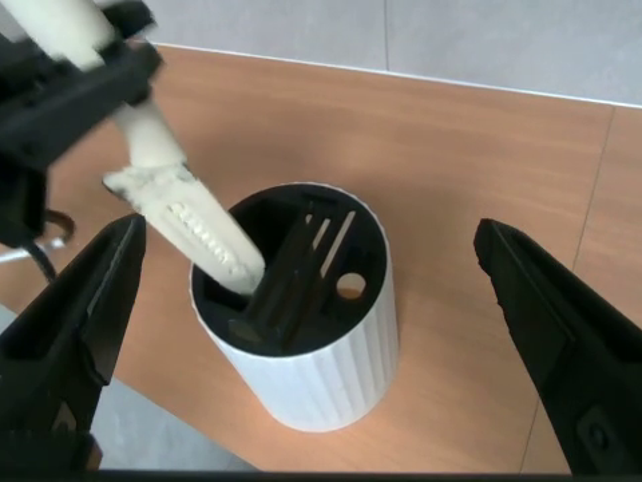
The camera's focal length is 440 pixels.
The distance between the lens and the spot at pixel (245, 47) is 801 mm.
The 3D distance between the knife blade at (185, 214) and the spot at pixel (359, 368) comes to 178 mm.
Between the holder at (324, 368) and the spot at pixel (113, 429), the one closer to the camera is the holder at (324, 368).
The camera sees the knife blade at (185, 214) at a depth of 279 mm.
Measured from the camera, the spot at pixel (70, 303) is 95 mm away.
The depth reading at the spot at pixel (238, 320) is 302 mm.
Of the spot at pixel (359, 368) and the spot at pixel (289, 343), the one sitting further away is the spot at pixel (359, 368).
